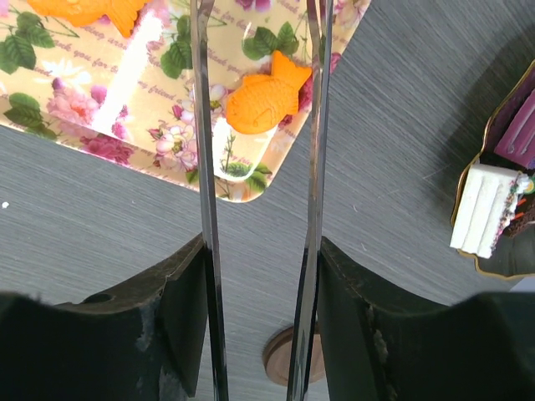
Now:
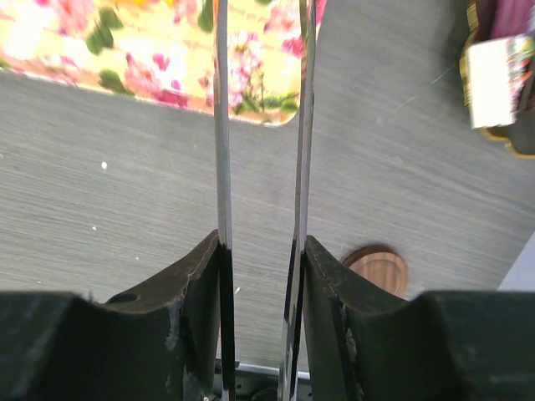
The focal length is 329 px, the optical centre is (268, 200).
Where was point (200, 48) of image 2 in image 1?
[158, 93]
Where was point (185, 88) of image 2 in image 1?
[129, 137]
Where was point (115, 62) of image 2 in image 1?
[36, 85]
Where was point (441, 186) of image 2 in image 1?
[399, 277]
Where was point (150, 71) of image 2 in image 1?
[84, 108]
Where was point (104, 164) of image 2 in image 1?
[5, 204]
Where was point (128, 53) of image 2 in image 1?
[56, 80]
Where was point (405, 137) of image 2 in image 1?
[377, 227]
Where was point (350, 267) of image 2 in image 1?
[285, 345]
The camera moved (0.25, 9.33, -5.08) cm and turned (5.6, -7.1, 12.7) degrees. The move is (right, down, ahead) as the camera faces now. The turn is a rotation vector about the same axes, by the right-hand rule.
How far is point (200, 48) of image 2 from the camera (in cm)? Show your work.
Match in image 1: (158, 93)
Lens distortion: small
Corrected for the turn = (158, 93) rotated by (-5.6, 7.1, -12.7) degrees = (187, 151)
Parallax in y = 151 - 48 = 103 px
Pixels from centre = 151 - 200 = -49 px
Depth = (focal length * move down - pixels from centre * move ahead) / parallax = (329 * 9.33 - (-49) * (-5.08)) / 103 = (3069.57 - 248.92) / 103 = 2820.65 / 103 = 27.4 cm
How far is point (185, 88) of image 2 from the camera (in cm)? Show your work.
Match in image 1: (129, 137)
Lens distortion: small
Corrected for the turn = (129, 137) rotated by (-5.6, 7.1, -12.7) degrees = (169, 198)
Parallax in y = 198 - 88 = 110 px
Pixels from centre = 198 - 200 = -2 px
Depth = (focal length * move down - pixels from centre * move ahead) / parallax = (329 * 9.33 - (-2) * (-5.08)) / 110 = (3069.57 - 10.16) / 110 = 3059.41 / 110 = 27.8 cm
